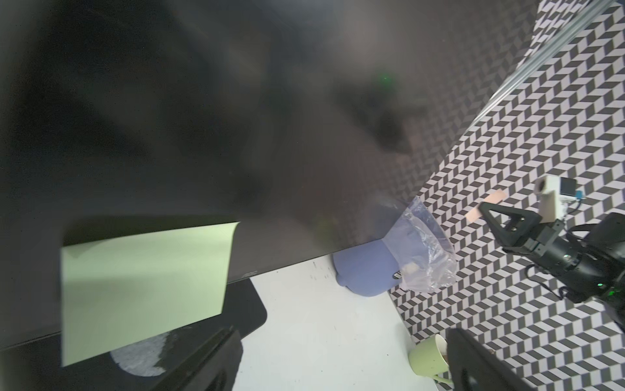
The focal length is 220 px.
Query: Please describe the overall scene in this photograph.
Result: A large, dark, glossy surface fills much of the view, with a pale green note in front of it and a white surface below. A blue cap-like object, a clear plastic bag and a light green mug are near the far side of the white surface. On the right, a black robotic arm stands before a backdrop with a repeating geometric pattern in grey, white and black.
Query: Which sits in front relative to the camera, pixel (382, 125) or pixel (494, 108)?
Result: pixel (382, 125)
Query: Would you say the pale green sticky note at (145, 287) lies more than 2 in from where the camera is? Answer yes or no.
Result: yes
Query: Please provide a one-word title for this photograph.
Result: Workspace
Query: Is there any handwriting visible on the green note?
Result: No, it appears blank.
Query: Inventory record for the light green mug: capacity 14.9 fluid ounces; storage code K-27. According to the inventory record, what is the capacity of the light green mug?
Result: 14.9 fluid ounces
